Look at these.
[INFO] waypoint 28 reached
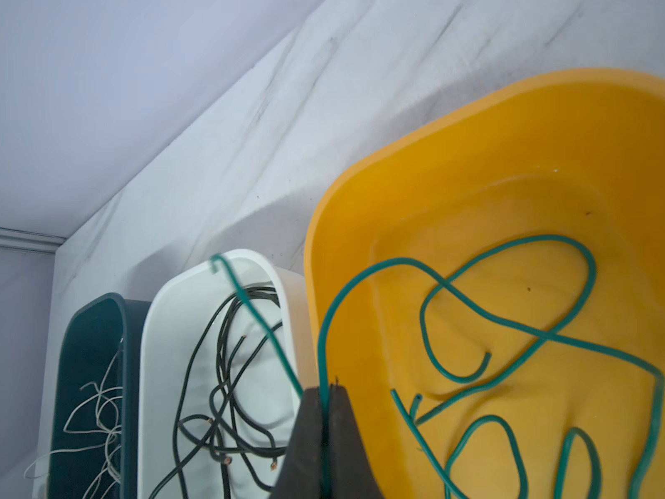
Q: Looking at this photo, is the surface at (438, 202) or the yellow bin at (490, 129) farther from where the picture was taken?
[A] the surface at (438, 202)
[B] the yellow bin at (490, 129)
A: [A]
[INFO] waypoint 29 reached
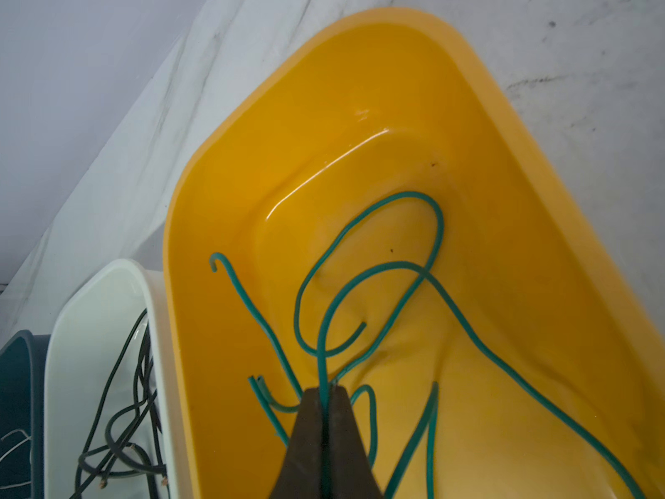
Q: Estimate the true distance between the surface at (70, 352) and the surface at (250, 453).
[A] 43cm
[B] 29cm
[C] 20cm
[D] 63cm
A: [C]
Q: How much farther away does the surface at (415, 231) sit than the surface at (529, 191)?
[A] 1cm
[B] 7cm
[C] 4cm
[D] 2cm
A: [B]
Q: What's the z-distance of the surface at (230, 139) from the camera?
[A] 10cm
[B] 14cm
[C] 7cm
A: [B]
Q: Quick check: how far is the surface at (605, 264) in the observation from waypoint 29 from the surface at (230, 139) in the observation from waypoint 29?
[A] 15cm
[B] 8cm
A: [A]
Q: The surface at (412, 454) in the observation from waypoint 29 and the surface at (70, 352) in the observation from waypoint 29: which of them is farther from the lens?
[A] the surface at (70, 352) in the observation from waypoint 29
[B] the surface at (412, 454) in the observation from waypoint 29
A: [A]
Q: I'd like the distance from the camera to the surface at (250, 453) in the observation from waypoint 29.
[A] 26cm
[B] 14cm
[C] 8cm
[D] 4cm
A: [B]
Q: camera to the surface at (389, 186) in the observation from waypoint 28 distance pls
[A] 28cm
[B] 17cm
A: [B]
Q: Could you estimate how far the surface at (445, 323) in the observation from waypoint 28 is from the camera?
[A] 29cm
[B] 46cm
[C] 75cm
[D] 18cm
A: [D]
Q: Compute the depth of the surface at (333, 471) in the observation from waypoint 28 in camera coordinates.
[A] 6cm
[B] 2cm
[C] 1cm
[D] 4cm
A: [A]
